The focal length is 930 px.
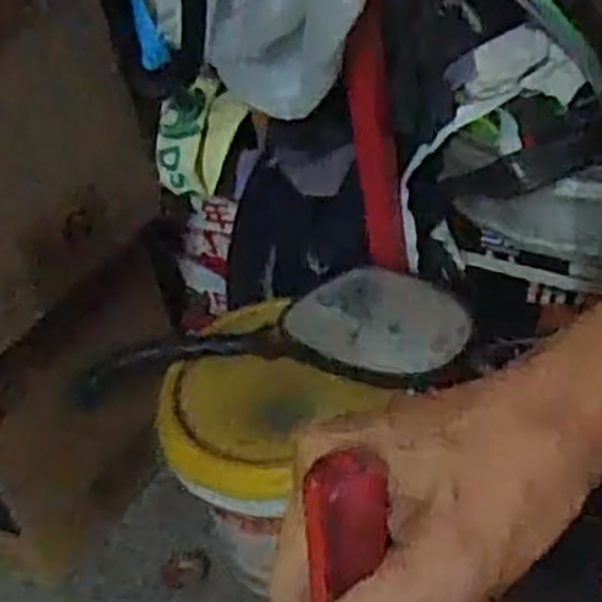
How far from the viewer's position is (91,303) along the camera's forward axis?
66.1 cm

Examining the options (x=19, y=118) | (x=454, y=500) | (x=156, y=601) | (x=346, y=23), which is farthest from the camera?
(x=156, y=601)

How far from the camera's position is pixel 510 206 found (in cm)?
60.4

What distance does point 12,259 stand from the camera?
59.1 cm

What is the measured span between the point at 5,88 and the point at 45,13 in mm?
53

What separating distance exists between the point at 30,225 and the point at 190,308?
27.1 centimetres

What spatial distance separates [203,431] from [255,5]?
280 millimetres

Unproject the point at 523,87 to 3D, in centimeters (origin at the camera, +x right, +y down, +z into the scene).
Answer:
(15.0, -14.4, 61.0)

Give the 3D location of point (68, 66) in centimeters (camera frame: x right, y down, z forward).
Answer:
(-14.5, -14.7, 59.0)

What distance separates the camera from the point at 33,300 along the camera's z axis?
615 millimetres

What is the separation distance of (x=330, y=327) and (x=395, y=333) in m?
0.045

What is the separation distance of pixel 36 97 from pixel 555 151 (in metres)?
0.323

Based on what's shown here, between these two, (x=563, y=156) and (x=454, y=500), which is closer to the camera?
(x=454, y=500)

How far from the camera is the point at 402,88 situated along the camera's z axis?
596 millimetres

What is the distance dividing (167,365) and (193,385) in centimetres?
3.0

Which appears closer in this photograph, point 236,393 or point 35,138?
point 35,138

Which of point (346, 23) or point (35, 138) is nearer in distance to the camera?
point (346, 23)

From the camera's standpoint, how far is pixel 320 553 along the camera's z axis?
251mm

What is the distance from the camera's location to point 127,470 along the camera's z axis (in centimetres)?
75.7

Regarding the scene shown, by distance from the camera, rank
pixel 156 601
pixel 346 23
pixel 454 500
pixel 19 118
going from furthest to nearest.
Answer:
pixel 156 601, pixel 19 118, pixel 346 23, pixel 454 500

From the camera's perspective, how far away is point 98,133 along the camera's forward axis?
2.072ft

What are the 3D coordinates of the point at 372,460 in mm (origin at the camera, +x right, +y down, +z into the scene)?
(20, 43, 257)

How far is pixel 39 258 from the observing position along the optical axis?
23.99 inches
